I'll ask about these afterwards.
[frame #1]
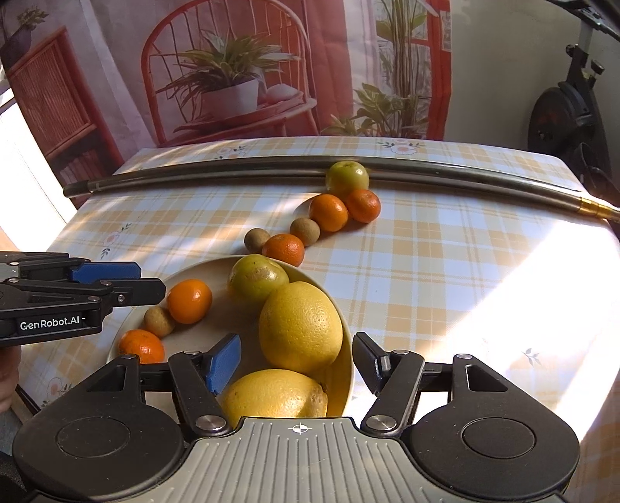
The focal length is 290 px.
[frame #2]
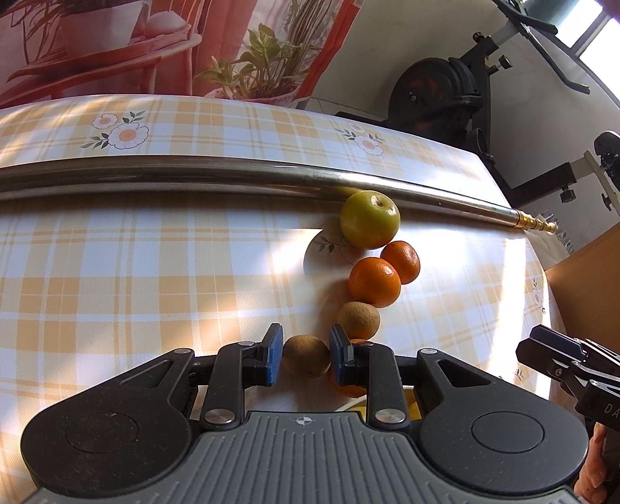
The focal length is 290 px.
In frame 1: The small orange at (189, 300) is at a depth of 221 millimeters.
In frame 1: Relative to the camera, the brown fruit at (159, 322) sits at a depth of 220 millimeters.
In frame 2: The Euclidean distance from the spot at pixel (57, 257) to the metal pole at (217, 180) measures 129 millimeters.
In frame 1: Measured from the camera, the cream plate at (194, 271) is 250 millimeters away.
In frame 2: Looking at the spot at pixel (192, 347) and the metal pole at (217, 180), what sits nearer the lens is the spot at pixel (192, 347).
